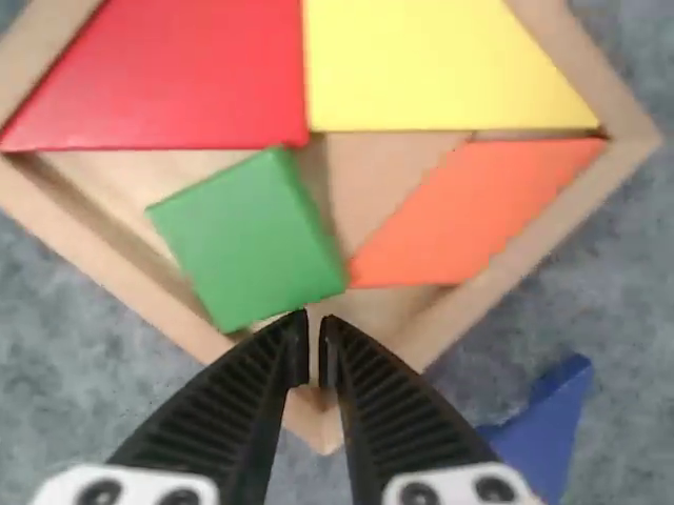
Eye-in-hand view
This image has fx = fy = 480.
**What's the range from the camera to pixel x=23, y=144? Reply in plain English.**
Along the camera's viewing axis, pixel x=23, y=144 is 10.4 cm out.

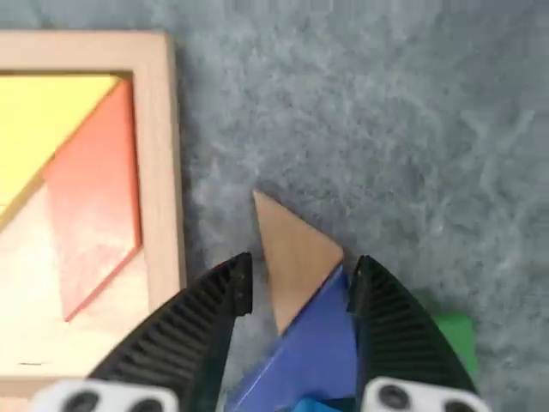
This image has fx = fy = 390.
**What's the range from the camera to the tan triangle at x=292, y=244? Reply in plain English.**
Along the camera's viewing axis, the tan triangle at x=292, y=244 is 11.8 cm out.

